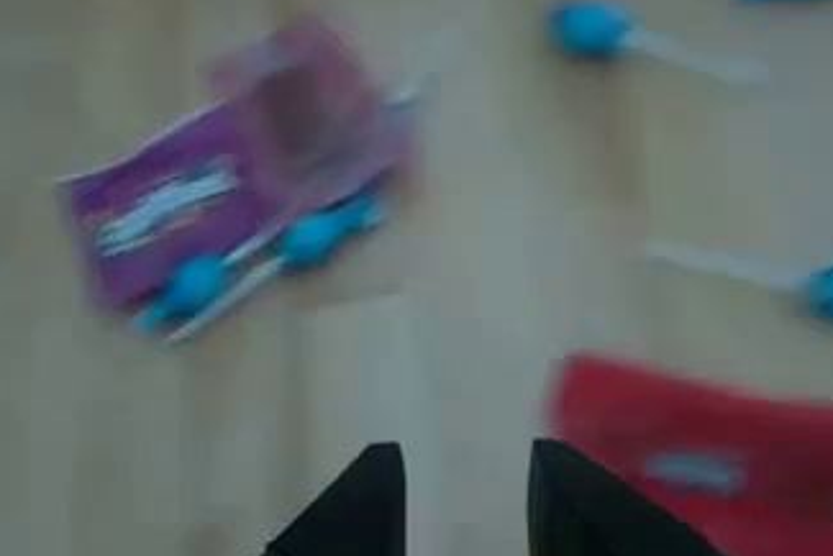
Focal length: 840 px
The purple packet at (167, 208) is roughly 0.080 metres across.
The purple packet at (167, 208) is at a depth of 0.345 metres.
